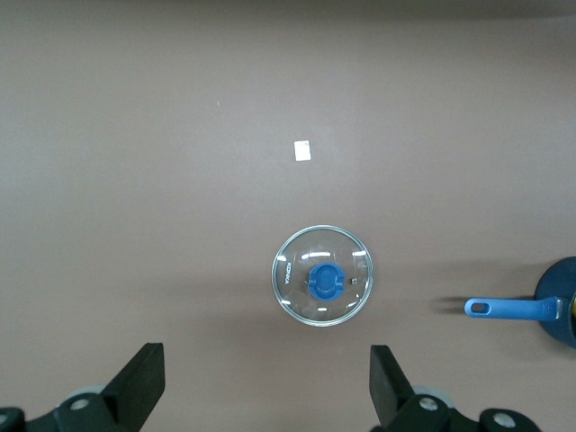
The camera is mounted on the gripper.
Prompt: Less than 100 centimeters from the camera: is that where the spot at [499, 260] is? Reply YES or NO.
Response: YES

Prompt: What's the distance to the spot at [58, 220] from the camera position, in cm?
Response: Depth: 57.8 centimeters.

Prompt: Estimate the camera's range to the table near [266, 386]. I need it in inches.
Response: 23.7 inches.

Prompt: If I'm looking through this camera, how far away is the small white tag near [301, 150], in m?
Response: 0.583 meters from the camera.

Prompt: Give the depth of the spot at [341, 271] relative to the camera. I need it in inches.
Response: 21.7 inches or so.

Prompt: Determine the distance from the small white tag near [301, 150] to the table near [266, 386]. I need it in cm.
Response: Close to 40.9 centimeters.

